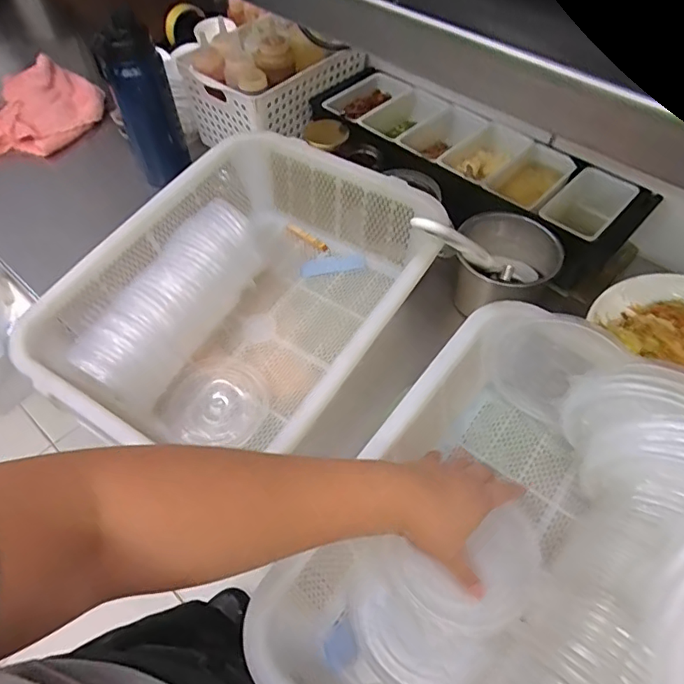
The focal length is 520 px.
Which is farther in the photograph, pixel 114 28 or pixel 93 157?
pixel 93 157

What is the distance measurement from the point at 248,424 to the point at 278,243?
0.825 ft

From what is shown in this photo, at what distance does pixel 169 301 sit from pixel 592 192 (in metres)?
0.557

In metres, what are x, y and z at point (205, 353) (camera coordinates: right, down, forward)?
(-0.157, 0.013, 0.606)

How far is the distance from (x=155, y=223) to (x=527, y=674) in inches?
22.15

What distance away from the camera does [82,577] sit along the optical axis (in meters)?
0.252

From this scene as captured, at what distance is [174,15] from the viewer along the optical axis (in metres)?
0.892

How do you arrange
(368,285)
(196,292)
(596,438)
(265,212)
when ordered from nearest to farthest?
(596,438), (196,292), (368,285), (265,212)

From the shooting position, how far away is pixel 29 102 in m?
0.874

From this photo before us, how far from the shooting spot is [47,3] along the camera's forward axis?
4.041 feet

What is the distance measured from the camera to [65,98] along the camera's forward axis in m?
0.905

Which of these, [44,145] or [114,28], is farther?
[44,145]

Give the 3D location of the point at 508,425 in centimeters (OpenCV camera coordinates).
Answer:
(18.0, 9.0, 56.7)

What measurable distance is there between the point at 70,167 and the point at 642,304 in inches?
35.92

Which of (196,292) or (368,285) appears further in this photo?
(368,285)

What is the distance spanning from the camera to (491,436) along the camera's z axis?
0.559 metres

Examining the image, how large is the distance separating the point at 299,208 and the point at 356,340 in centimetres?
27.7

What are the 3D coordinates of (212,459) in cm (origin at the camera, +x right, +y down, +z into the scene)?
(-7.6, 6.9, 30.7)

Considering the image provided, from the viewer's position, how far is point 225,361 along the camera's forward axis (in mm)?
617

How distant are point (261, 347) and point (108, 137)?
1.851 ft

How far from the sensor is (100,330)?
20.50 inches

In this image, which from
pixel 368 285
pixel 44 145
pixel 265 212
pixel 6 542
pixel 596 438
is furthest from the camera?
pixel 44 145

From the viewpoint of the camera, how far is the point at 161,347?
0.561 metres
